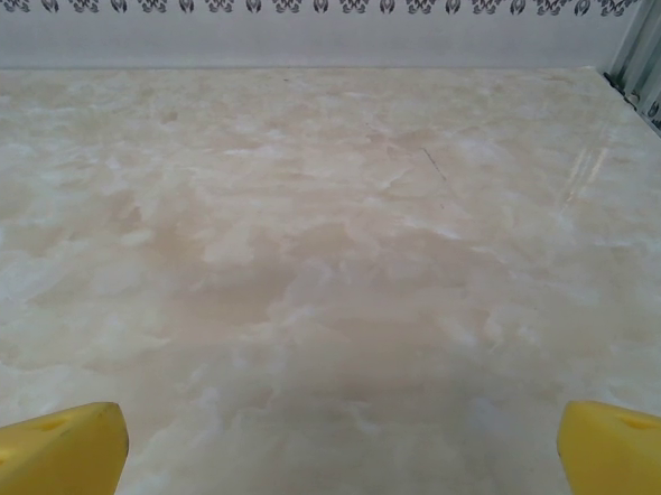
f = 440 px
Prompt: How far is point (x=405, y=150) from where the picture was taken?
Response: It's about 12.2 inches away.

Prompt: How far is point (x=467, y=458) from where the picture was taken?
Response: It's about 6.5 inches away.

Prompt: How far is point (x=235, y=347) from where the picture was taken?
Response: It's about 7.9 inches away.

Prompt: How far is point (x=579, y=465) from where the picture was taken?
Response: It's about 3.4 inches away.

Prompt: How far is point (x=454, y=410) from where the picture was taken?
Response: It's about 7.0 inches away.

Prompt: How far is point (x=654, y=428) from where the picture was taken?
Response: It's about 2.9 inches away.

